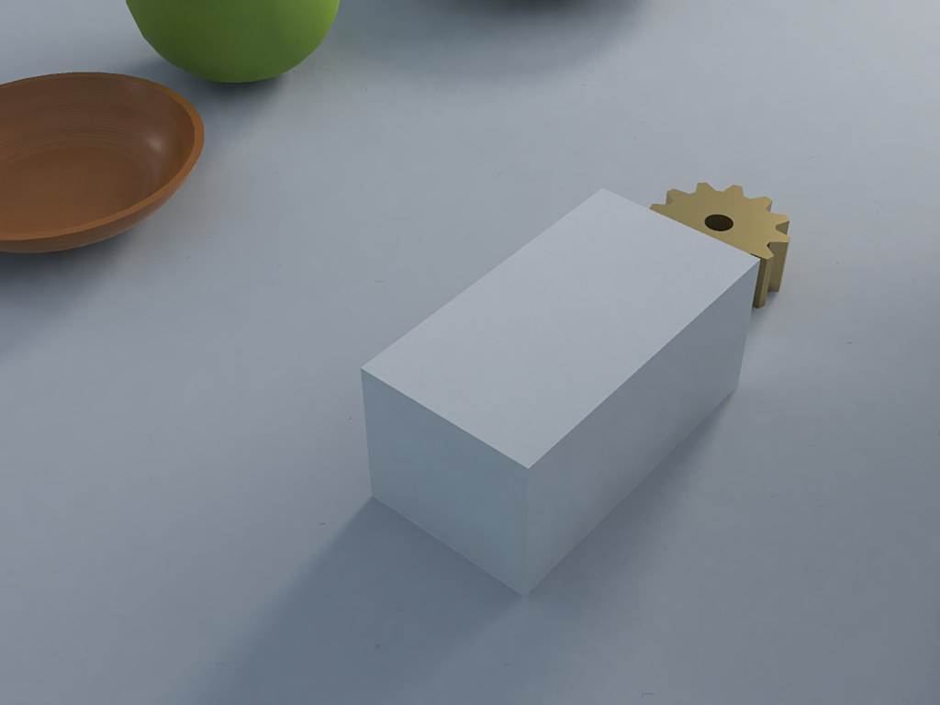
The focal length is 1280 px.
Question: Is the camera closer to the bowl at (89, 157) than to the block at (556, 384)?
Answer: No

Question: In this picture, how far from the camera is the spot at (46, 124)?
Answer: ~43.1 cm

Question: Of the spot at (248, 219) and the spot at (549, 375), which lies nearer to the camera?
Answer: The spot at (549, 375)

